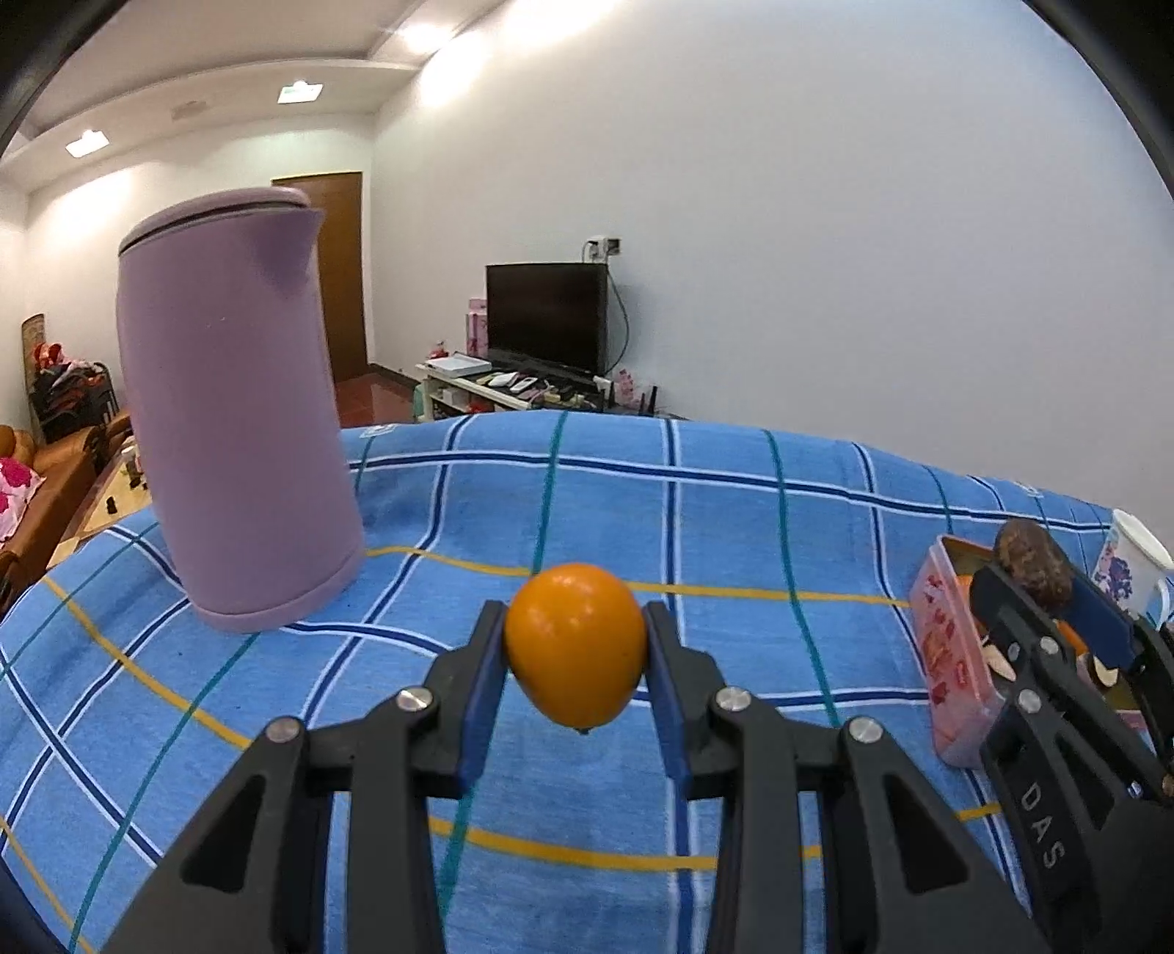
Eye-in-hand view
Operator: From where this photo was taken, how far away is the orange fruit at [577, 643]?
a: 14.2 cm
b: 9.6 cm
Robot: b: 9.6 cm
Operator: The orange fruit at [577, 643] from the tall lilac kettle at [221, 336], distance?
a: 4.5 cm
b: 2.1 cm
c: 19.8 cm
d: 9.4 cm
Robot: c: 19.8 cm
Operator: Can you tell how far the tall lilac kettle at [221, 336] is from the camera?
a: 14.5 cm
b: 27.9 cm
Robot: a: 14.5 cm
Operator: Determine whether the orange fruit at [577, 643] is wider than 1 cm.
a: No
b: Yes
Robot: b: Yes
